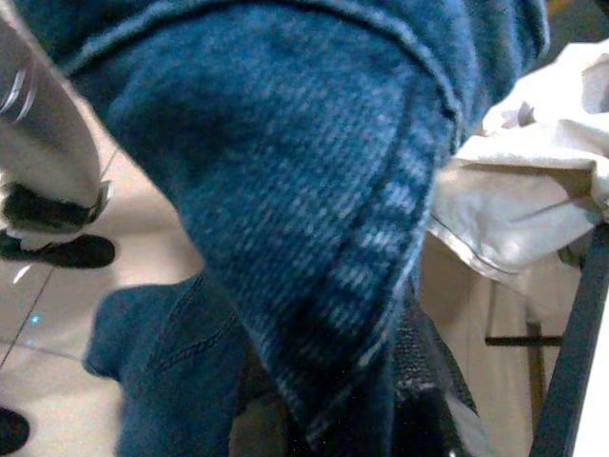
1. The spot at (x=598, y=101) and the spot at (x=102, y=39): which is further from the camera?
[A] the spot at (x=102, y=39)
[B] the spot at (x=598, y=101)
[B]
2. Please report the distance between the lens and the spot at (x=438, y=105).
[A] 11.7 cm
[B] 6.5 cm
[B]
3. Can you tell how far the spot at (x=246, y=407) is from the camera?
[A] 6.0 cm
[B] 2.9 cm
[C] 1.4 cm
[A]
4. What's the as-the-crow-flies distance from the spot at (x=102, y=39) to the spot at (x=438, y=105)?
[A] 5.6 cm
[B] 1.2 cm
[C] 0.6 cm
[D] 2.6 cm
[A]
